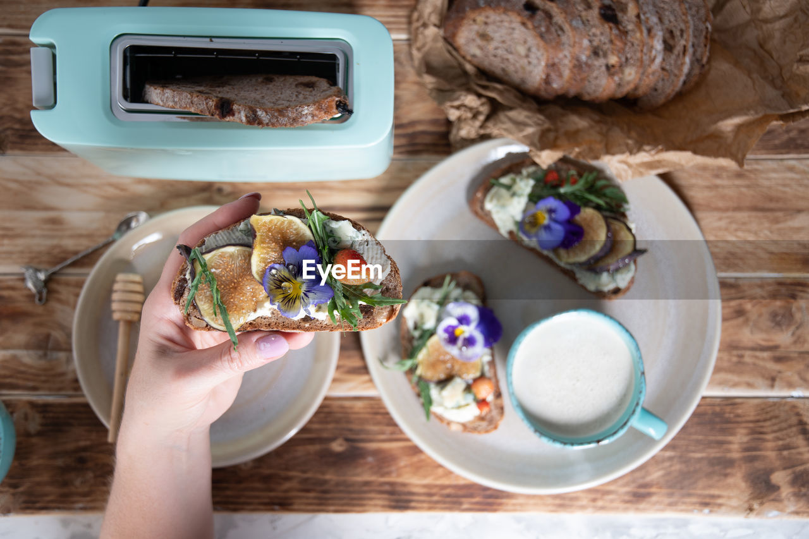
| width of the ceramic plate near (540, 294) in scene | 27 centimeters. |
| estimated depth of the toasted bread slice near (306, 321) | 38 centimeters. |
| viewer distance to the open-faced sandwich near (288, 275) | 33 centimeters. |
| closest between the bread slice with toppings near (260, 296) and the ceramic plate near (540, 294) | The bread slice with toppings. |
